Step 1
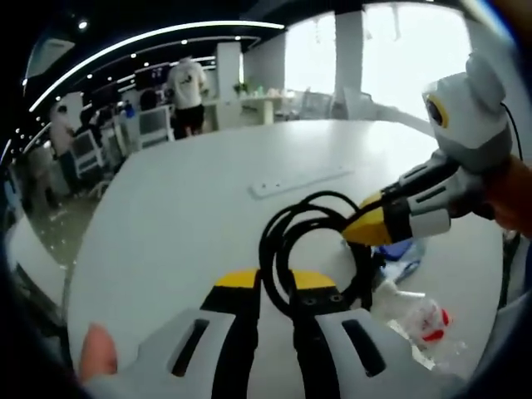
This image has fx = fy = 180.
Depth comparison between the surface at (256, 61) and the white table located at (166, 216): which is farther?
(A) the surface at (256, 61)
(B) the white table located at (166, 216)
A
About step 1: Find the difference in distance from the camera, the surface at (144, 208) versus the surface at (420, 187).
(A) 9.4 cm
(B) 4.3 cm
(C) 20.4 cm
C
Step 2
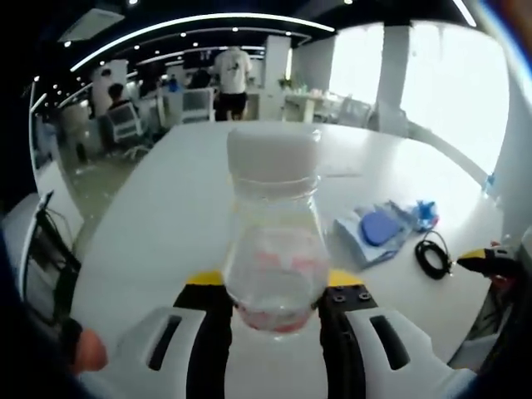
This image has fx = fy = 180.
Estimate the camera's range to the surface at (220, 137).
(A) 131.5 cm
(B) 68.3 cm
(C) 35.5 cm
B
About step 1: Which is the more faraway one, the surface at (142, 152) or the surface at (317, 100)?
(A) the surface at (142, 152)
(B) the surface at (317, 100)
B
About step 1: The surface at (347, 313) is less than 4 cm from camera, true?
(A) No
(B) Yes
A
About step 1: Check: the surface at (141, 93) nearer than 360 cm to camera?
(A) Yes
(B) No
A
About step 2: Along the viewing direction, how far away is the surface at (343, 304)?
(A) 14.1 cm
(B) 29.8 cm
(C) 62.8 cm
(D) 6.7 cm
D
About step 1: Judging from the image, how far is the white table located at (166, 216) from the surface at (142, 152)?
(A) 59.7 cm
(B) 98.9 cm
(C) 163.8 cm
A
